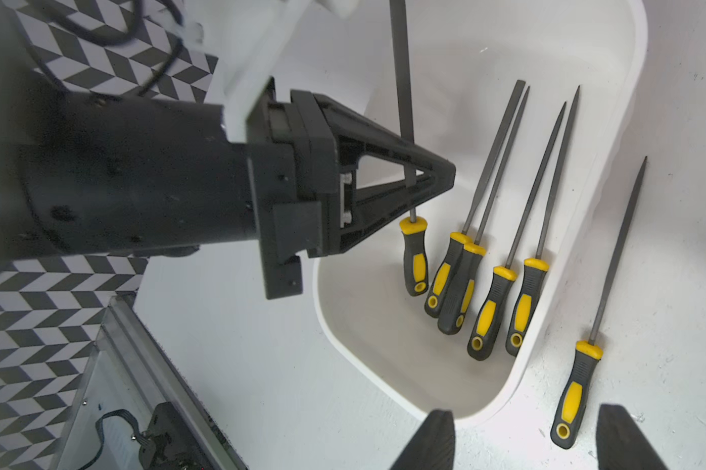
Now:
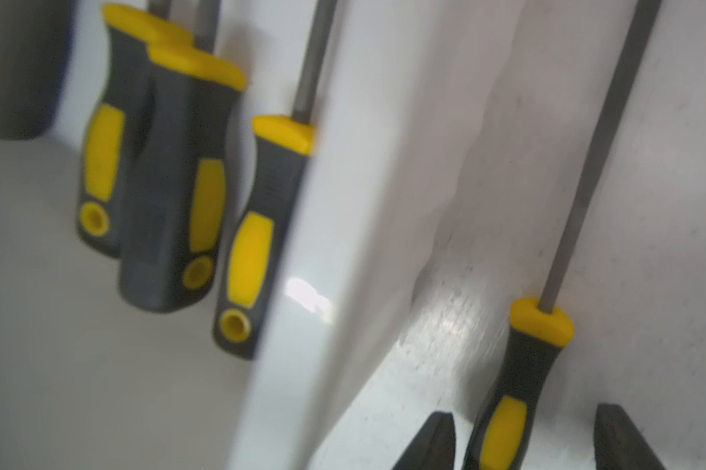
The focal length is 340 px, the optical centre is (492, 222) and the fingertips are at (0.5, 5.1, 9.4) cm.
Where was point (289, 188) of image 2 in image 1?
[503, 291]
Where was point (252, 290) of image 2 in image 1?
[485, 328]
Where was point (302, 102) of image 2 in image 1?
[509, 261]
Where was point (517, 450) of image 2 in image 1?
[578, 409]
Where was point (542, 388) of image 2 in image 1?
[591, 379]
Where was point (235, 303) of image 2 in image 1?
[478, 334]
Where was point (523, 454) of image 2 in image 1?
[581, 411]
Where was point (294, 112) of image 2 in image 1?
[505, 265]
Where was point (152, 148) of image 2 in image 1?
[456, 276]
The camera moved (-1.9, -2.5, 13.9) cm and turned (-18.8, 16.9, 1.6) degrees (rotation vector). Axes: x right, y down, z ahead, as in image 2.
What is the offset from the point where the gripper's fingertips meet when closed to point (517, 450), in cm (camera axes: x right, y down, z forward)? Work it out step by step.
Match in image 1: (578, 409)
Lens distortion: small
Corrected for the turn = (578, 409) rotated by (18.8, -16.9, -1.6) degrees = (475, 278)
Shift in y = 278 - 450 = -172 px
Pixels from centre = 278 - 222 = 56 px
Depth = (focal length × move down - pixels from centre × move ahead) / shift = (340 × (-2.5) - 56 × 13.9) / (-172) = (-850 - 778.4) / (-172) = -1628.4 / (-172) = 9.5 cm
Right of the camera ≈ 0.7 cm
Down from the camera ≈ 5.9 cm
From the fingertips = (right, down, depth) - fingertips = (0.7, 5.9, 9.5) - (0.5, 5.1, 9.4) = (0.2, 0.8, 0.1) cm
Would closing now pinch that exact spot? yes
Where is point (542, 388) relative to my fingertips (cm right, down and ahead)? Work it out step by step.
Match in image 1: (591, 379)
Lens distortion: small, but non-square pixels can throw off triangulation
Depth by eye ≈ 9.9 cm
Right of the camera ≈ 1.4 cm
Down from the camera ≈ 4.5 cm
From the fingertips = (right, down, depth) - fingertips = (1.4, 4.5, 9.9) - (0.5, 5.1, 9.4) = (0.9, -0.6, 0.5) cm
Would closing now pinch that exact spot? maybe
